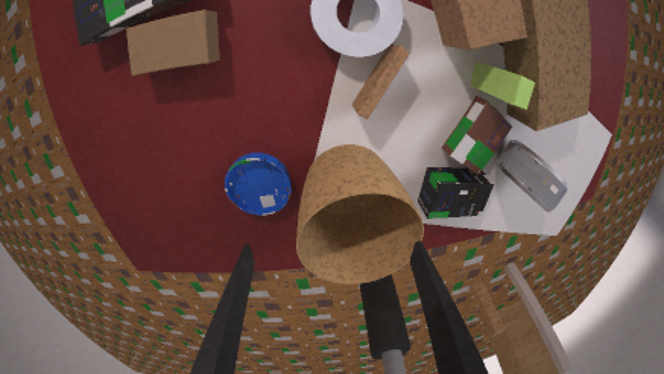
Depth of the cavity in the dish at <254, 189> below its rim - 10 mm
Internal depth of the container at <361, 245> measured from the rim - 84 mm
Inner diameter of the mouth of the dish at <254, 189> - 61 mm
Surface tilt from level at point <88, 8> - 0 degrees
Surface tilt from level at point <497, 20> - 0 degrees
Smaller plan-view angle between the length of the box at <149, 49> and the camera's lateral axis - 2 degrees
